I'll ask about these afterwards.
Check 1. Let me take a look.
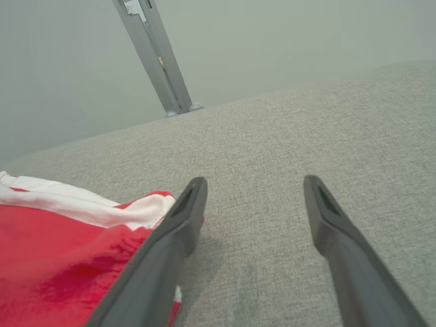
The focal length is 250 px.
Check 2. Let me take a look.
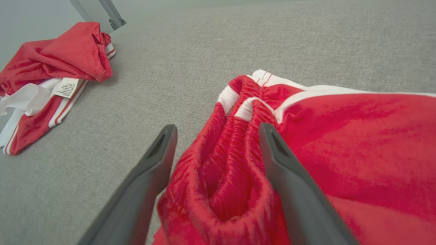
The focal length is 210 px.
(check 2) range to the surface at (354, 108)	11.0 centimeters
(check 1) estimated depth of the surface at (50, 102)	63.0 centimeters
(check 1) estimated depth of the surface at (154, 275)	6.9 centimeters
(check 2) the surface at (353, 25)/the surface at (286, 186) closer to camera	the surface at (286, 186)
